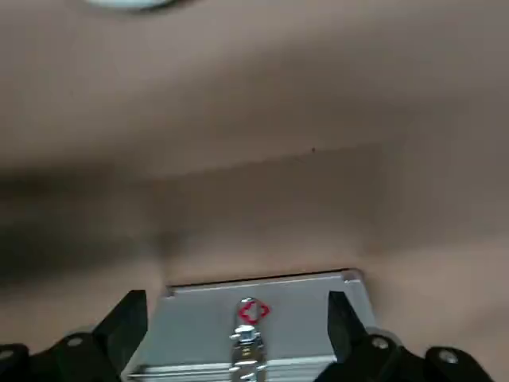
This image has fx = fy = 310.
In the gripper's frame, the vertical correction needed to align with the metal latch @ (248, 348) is 4.3 in down.
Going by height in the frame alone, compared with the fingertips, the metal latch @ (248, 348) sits lower.
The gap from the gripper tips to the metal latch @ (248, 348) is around 6.3 in.
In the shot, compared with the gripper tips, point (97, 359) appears lower.
